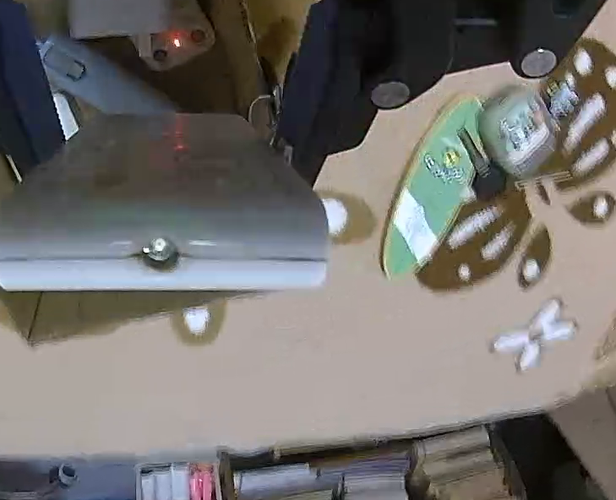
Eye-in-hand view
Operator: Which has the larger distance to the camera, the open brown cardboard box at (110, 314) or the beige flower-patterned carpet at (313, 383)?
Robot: The beige flower-patterned carpet.
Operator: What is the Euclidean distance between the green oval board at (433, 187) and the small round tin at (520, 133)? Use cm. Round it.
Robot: 8 centimeters.
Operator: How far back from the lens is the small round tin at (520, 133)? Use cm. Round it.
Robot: 34 centimeters.
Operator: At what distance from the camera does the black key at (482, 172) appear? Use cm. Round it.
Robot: 38 centimeters.
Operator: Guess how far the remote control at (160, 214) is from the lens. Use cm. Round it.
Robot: 7 centimeters.
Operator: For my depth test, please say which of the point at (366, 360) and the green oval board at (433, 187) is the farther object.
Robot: The point at (366, 360).
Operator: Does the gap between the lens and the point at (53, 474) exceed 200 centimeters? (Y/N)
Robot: N.
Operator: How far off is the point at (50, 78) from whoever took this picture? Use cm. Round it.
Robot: 25 centimeters.
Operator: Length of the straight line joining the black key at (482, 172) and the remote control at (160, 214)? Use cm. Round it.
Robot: 35 centimeters.
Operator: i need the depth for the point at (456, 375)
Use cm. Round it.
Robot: 51 centimeters.
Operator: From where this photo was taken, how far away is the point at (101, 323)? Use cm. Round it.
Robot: 24 centimeters.
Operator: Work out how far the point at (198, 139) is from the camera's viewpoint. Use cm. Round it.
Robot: 11 centimeters.
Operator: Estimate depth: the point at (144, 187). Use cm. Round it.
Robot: 7 centimeters.
